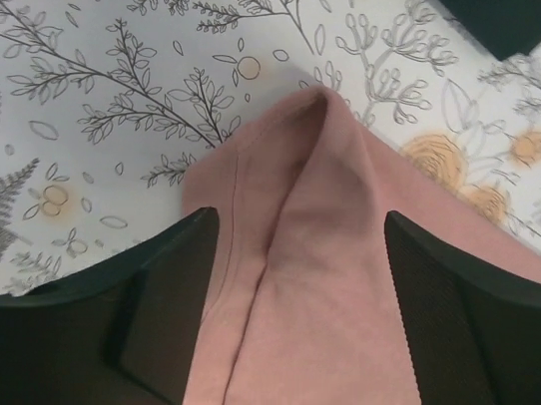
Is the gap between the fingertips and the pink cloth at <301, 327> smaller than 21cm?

yes

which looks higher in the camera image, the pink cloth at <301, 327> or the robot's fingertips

the robot's fingertips

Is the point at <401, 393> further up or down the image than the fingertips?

down

